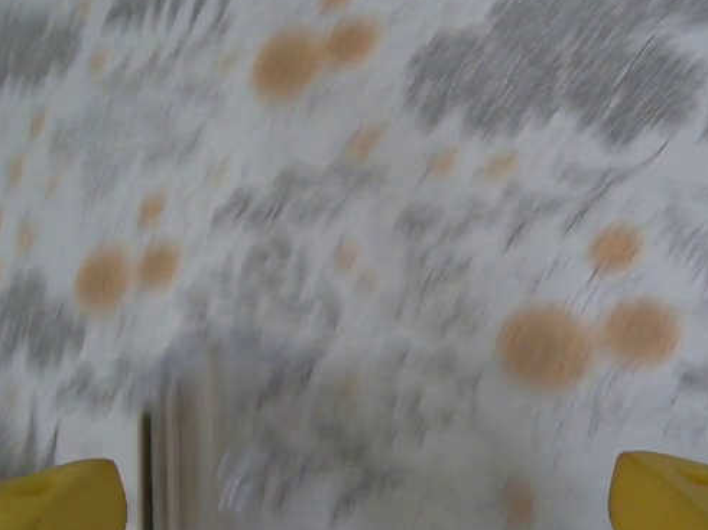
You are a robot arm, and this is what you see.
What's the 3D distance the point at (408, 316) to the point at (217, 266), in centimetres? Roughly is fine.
Approximately 12 centimetres.

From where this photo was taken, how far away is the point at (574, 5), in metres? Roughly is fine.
Looks like 0.28 metres.

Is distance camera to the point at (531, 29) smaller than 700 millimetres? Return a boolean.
True

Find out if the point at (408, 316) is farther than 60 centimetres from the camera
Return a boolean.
False

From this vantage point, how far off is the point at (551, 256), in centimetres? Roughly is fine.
The point at (551, 256) sits about 26 centimetres away.

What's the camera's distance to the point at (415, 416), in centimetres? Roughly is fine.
Estimated at 26 centimetres.

